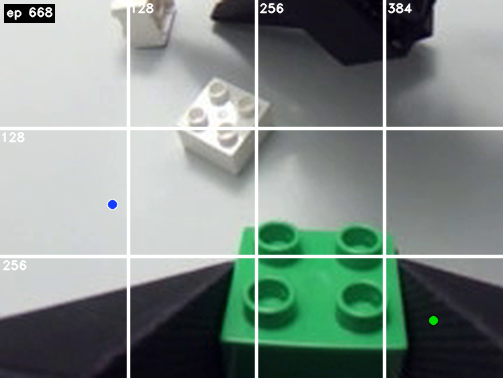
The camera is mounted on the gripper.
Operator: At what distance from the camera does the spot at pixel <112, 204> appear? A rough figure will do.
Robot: 24 cm
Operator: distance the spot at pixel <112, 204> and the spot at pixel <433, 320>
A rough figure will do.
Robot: 19 cm
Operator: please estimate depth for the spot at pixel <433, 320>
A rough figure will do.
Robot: 8 cm
